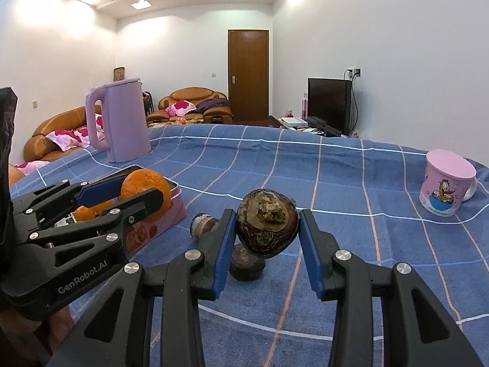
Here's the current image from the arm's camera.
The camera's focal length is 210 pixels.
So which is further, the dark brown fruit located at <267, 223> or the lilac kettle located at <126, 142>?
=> lilac kettle
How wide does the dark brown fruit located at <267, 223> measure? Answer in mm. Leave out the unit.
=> 36
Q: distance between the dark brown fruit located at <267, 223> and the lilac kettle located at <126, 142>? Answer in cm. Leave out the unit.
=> 51.2
